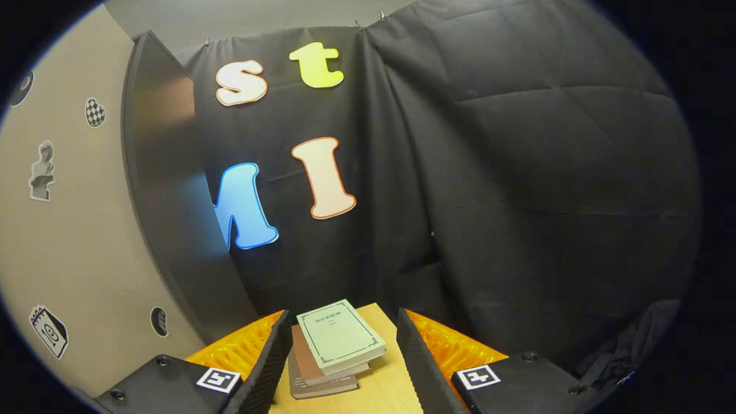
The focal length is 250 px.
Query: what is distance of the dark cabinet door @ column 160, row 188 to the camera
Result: about 24.9 cm
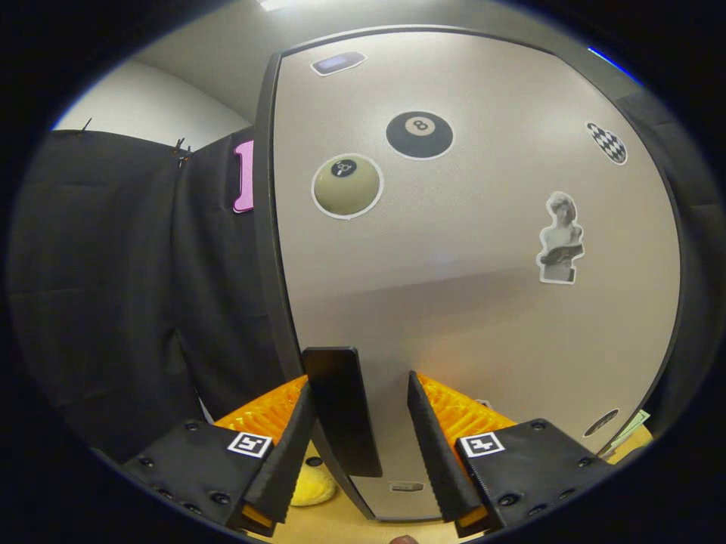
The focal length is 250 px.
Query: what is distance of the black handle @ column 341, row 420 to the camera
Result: about 12.7 cm
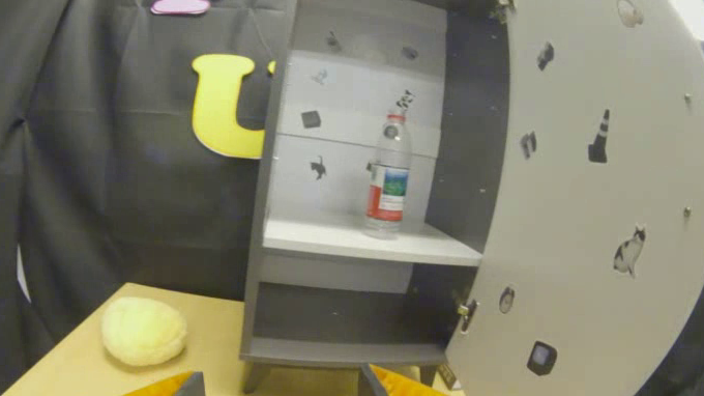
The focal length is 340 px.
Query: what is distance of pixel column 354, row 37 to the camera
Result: about 69.2 cm
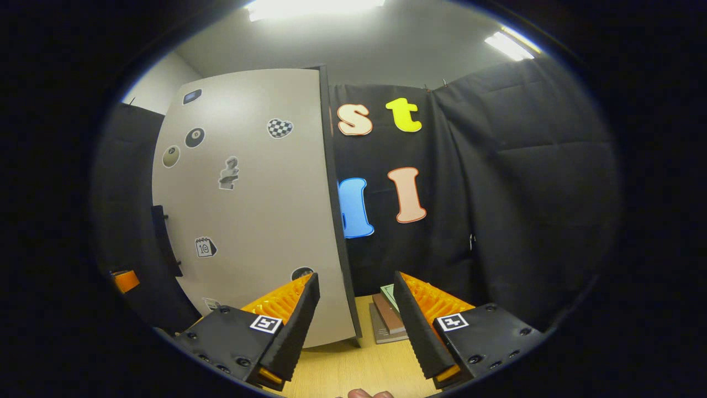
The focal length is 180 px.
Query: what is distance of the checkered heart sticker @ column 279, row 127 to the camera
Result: about 30.4 cm
